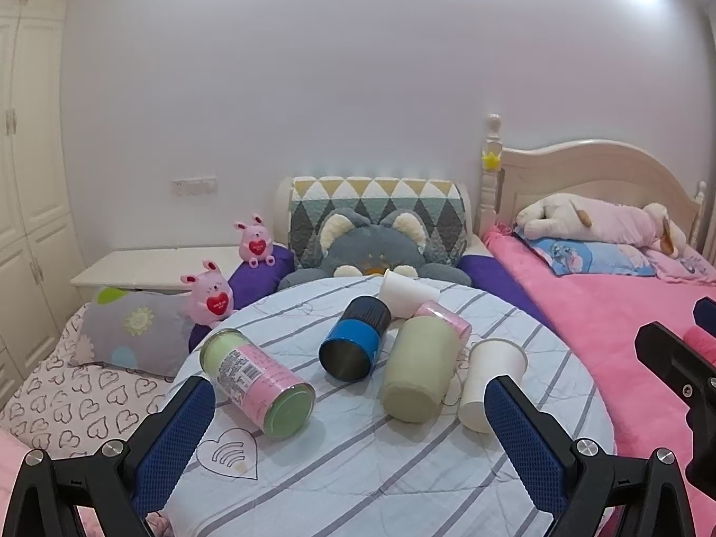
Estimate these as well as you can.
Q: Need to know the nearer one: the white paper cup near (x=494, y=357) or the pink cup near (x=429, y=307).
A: The white paper cup
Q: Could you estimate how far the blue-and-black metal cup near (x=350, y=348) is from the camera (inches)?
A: 14.2 in
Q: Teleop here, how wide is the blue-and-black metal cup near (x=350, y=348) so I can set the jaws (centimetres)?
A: 5.9 cm
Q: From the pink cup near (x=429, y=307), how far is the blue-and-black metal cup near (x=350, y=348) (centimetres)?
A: 12.1 cm
